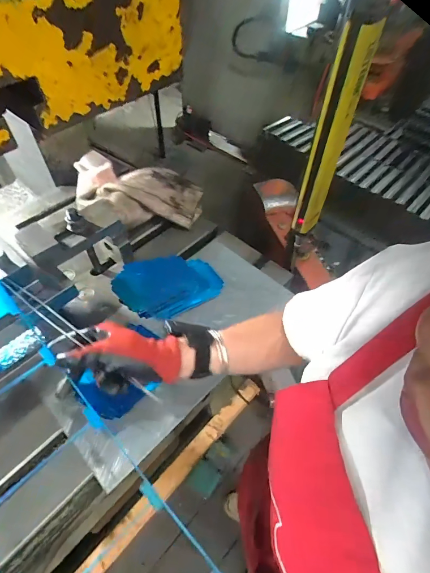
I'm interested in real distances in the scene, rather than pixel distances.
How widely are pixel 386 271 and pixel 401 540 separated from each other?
7.30 inches

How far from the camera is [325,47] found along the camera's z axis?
1377 millimetres

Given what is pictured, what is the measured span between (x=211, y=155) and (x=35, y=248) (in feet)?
7.507

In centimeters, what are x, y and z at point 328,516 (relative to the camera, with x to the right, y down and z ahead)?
(8.2, 16.6, 23.7)

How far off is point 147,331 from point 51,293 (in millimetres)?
189

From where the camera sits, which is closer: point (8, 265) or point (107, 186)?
point (8, 265)

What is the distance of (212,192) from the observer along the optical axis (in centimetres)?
161.6

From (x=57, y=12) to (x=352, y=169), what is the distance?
1.146m

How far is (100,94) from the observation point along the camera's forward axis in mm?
267

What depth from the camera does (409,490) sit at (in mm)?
198

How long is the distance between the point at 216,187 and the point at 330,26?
762mm

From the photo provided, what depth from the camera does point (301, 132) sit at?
1259mm

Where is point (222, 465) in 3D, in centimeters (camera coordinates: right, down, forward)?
(2.5, 64.2, 117.4)

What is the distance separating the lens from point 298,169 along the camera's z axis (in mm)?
1363

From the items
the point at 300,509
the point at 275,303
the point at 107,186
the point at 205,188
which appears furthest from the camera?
the point at 205,188

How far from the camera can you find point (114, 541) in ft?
3.424

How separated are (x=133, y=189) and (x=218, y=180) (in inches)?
33.28

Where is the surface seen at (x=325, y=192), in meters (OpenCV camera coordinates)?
(0.201, -0.171, 0.597)

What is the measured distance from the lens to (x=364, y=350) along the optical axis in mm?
255

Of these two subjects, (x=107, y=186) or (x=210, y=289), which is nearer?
(x=210, y=289)

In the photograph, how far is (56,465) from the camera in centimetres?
52.4

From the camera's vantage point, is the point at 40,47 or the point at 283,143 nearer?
the point at 40,47

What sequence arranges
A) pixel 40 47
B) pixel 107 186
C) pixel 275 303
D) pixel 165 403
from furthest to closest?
1. pixel 107 186
2. pixel 275 303
3. pixel 165 403
4. pixel 40 47
